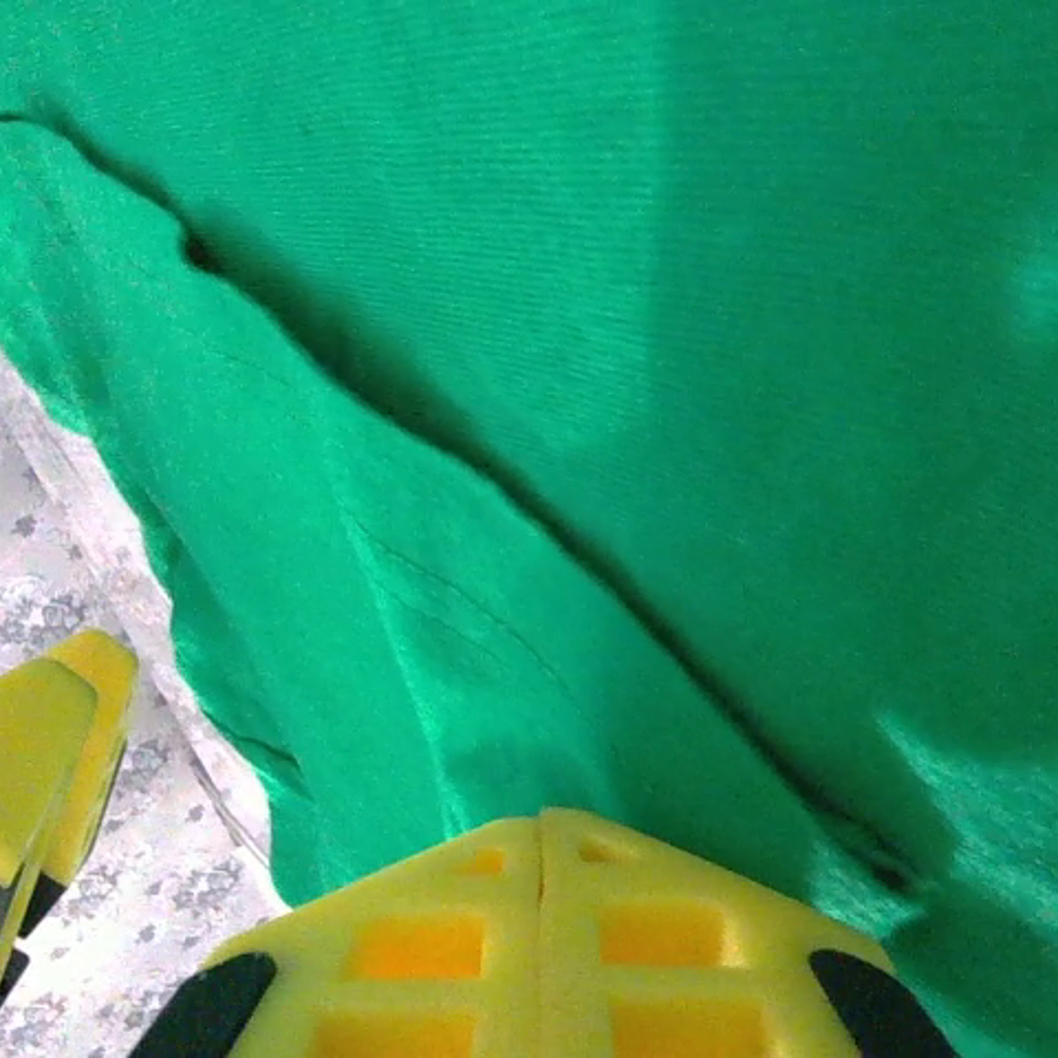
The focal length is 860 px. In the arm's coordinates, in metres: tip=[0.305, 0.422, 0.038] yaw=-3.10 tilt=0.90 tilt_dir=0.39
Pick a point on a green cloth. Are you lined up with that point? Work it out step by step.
Green cloth: pixel (673, 417)
Where the gripper would land if lowered straight down: (621, 790)
Error right in the image ≈ -0.002 m
Error up in the image ≈ 0.048 m
Image right, in the arm's axes = (cos(yaw), sin(yaw)) = (cos(-3.10), sin(-3.10)) = (-0.999, -0.042)
Image up, in the arm's axes = (-sin(yaw), cos(yaw)) = (0.042, -0.999)
Move = error right * image right + error up * image up = -0.002 * (-0.999, -0.042) + 0.048 * (0.042, -0.999) = (0.004, -0.048) m
Goal = tip + move = (0.305, 0.422) + (0.004, -0.048) = (0.309, 0.374) m
Length of the move = sqrt(0.004^2 + (-0.048)^2) = 0.048 m
Lined up (within 0.02 m)? 0.048 >= 0.02, so no
